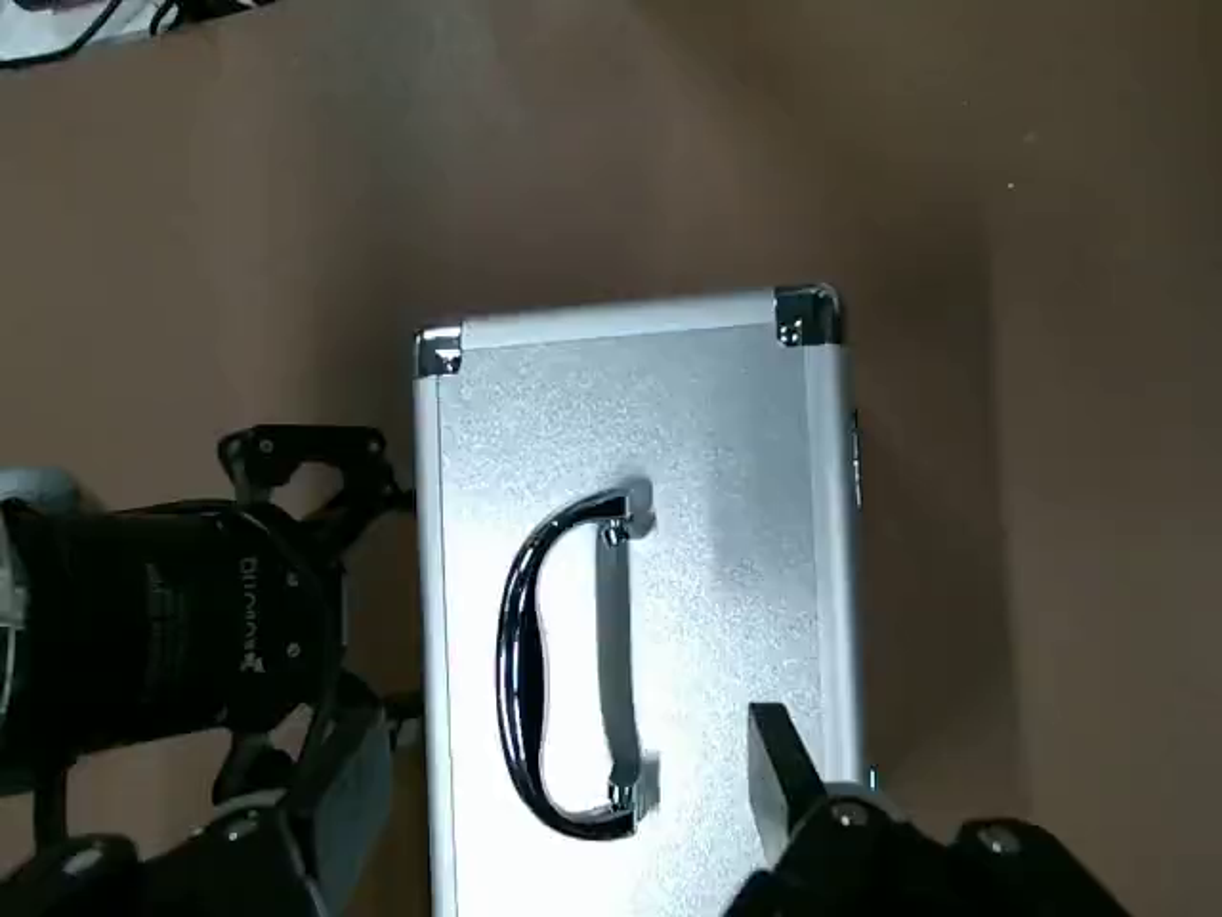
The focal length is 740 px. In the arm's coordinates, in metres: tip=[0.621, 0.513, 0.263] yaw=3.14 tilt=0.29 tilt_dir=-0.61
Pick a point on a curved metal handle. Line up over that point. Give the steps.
Curved metal handle: at (617, 511)
Going straight down, the gripper lands at: (659, 635)
Offset right in the picture ≈ -0.011 m
Offset up in the picture ≈ 0.043 m
Picture right, in the arm's axes = (cos(yaw), sin(yaw)) = (cos(3.14), sin(3.14)) = (-1.000, 0.002)
Picture up, in the arm's axes = (-sin(yaw), cos(yaw)) = (-0.002, -1.000)
Move = offset right × picture right + offset up × picture up = -0.011 × (-1.000, 0.002) + 0.043 × (-0.002, -1.000) = (0.011, -0.043) m
Goal = tip + move = (0.621, 0.513) + (0.011, -0.043) = (0.632, 0.470) m
Distance to move = √(0.011² + (-0.043)²) = 0.044 m
Lined up before moving (within 0.02 m)? 0.044 ≥ 0.02, so no
